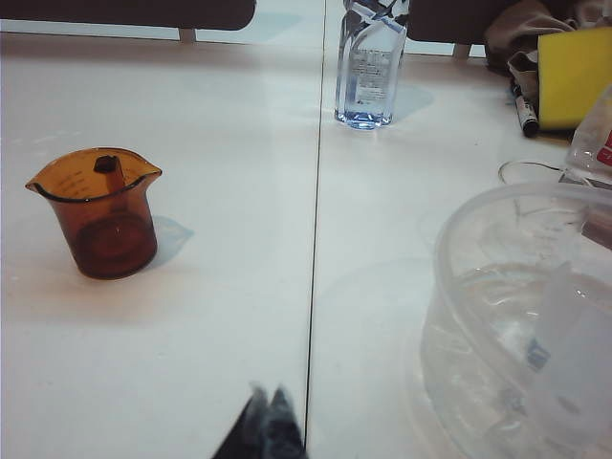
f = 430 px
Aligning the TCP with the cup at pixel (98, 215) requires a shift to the left.
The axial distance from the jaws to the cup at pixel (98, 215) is 0.144 metres.
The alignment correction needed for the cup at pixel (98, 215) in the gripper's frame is 0.111 metres to the left and 0.038 metres down.
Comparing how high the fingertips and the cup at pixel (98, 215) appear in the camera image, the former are lower.
